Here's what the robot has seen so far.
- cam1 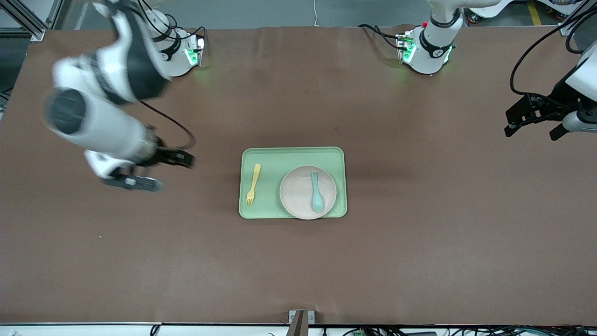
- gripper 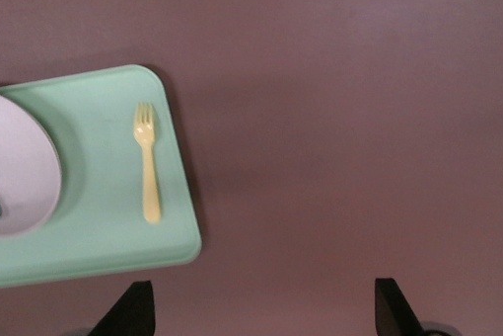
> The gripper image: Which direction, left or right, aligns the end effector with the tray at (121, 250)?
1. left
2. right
1
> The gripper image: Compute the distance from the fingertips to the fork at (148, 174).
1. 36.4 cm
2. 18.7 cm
1
